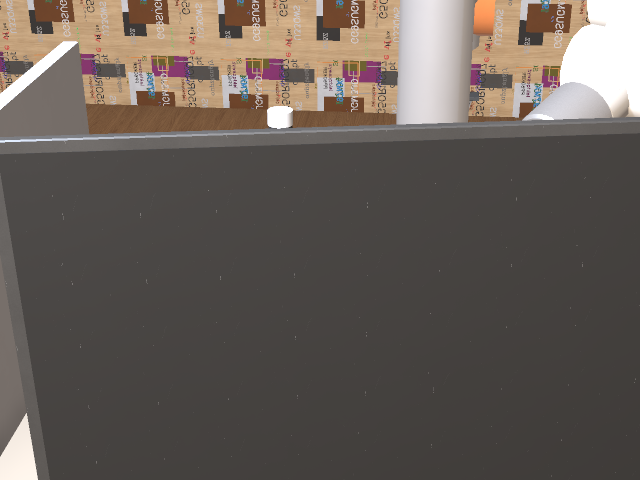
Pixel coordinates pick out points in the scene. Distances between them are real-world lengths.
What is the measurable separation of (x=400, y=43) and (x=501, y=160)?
506 millimetres

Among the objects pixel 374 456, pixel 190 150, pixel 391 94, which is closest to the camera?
pixel 190 150

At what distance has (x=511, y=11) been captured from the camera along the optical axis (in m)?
3.70

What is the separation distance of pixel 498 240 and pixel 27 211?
1.052ft

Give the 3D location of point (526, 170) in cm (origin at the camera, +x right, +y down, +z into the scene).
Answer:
(13.9, -4.7, 68.6)

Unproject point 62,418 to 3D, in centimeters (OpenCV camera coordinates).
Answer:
(-19.0, 13.2, 75.1)

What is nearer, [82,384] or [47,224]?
[47,224]

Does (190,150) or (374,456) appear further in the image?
(374,456)

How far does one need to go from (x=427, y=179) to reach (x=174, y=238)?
176mm

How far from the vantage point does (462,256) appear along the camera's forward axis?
0.71 meters

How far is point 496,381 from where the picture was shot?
2.496ft

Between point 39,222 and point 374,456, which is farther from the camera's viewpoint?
point 374,456

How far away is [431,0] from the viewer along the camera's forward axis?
110.4cm

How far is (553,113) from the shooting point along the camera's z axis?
0.95m

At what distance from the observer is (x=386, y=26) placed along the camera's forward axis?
3780 millimetres

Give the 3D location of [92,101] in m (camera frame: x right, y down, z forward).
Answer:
(-0.908, -0.552, 4.063)

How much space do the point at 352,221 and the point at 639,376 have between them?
25.8cm

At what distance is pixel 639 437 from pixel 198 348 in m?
0.35

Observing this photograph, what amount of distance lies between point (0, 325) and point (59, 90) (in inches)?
12.36

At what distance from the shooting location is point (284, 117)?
46.34 inches

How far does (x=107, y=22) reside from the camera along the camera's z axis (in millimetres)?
3909

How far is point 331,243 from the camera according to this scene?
0.70 m

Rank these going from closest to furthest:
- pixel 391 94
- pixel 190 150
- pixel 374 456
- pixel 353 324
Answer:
pixel 190 150 → pixel 353 324 → pixel 374 456 → pixel 391 94
